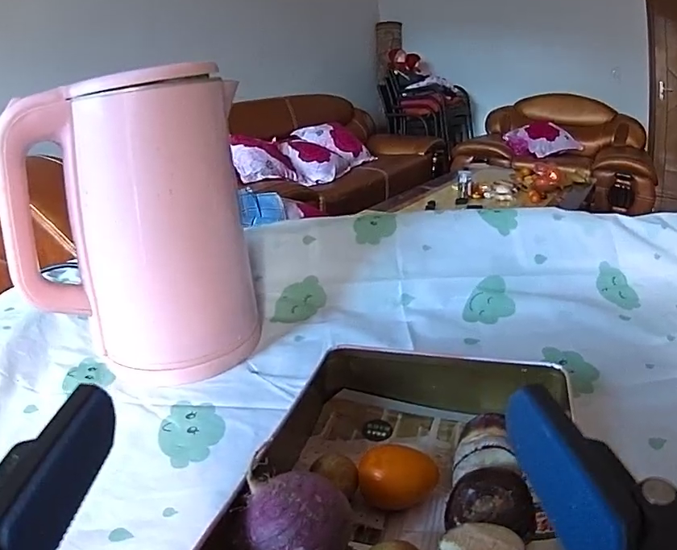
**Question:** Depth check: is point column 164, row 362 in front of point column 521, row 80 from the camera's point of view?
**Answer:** Yes

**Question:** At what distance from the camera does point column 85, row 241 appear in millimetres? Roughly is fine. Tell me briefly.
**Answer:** Around 320 mm.

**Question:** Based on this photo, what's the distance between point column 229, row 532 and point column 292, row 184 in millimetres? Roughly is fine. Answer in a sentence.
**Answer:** They're about 2318 mm apart.

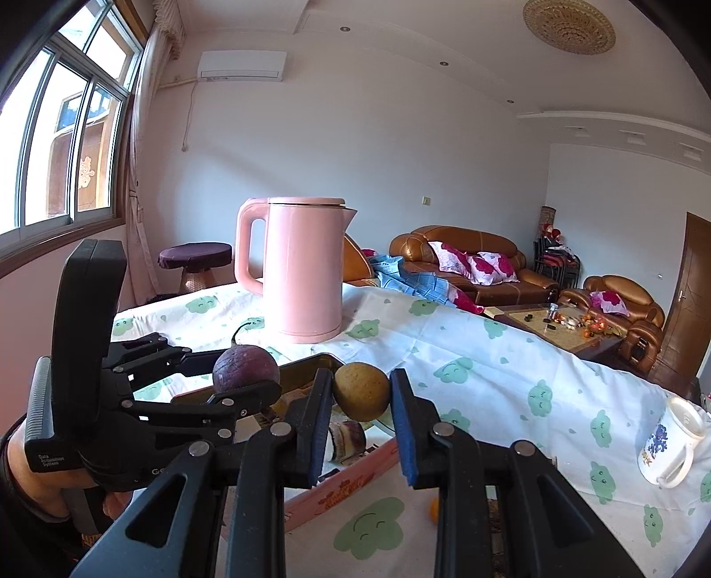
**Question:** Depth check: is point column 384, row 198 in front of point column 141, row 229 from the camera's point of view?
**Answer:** No

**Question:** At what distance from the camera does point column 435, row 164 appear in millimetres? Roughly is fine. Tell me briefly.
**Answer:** Around 2675 mm.

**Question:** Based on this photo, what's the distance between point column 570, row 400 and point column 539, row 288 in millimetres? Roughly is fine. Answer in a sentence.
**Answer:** They're about 2985 mm apart.

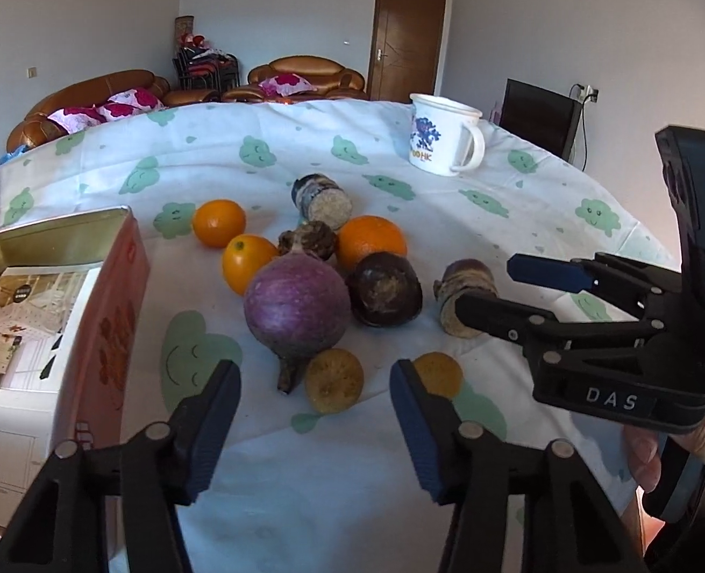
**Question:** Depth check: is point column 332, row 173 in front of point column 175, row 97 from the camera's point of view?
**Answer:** Yes

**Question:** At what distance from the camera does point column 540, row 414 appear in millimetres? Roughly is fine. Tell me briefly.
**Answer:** Around 149 mm.

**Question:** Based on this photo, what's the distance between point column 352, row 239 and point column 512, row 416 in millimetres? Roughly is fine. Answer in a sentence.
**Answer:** They're about 138 mm apart.

